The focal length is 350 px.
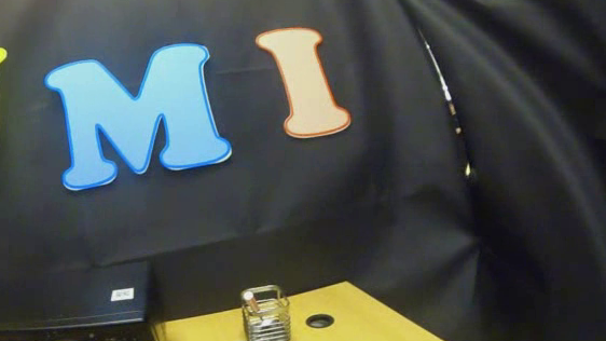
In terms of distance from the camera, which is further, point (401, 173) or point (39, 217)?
point (401, 173)

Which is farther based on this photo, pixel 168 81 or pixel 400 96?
pixel 400 96

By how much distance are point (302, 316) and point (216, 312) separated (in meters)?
0.19

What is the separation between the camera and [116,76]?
24.33 inches

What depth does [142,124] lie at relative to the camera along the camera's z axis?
629mm

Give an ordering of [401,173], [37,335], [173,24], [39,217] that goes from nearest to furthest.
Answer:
[37,335], [39,217], [173,24], [401,173]

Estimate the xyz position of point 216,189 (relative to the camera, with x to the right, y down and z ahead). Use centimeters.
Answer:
(-17.6, 4.3, 68.8)

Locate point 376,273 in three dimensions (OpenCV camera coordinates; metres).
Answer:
(0.201, 0.276, 0.833)

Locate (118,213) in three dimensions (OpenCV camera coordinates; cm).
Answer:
(-35.9, 9.2, 60.4)

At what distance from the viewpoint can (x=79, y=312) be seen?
1.044ft

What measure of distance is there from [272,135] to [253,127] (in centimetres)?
4.3

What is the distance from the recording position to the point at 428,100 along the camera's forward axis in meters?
0.92

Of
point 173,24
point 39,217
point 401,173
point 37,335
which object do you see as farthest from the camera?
point 401,173

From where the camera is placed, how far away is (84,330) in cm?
28.8

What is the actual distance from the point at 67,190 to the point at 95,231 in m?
0.11

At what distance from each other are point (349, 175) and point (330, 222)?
13.1cm

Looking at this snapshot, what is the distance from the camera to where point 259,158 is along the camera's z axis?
728mm

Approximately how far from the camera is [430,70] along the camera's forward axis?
945 millimetres

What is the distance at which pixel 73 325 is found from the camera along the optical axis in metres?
0.28

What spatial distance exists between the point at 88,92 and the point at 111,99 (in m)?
0.05

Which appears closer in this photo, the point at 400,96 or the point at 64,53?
the point at 64,53

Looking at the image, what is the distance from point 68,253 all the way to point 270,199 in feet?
1.46

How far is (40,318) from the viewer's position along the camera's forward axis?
290 mm
